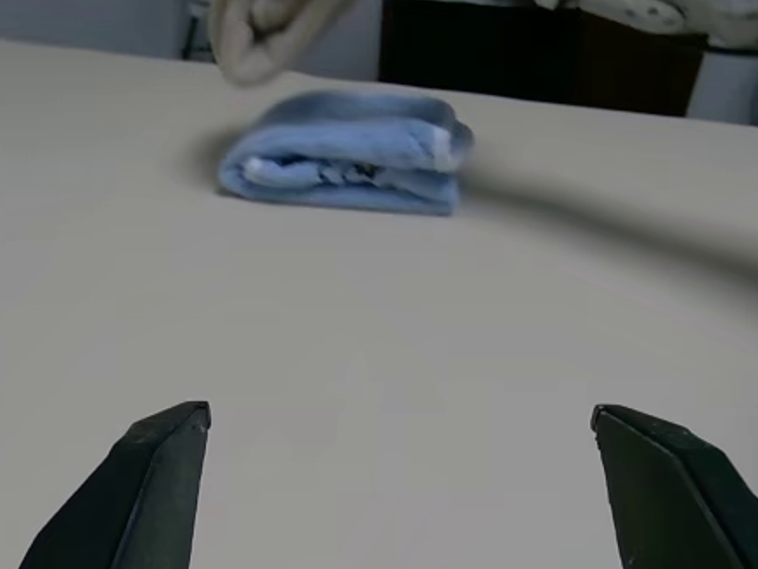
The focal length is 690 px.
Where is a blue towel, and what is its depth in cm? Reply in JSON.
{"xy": [343, 149], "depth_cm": 44.0}
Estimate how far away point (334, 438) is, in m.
0.265
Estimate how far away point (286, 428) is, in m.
0.270
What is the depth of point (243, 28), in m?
0.415
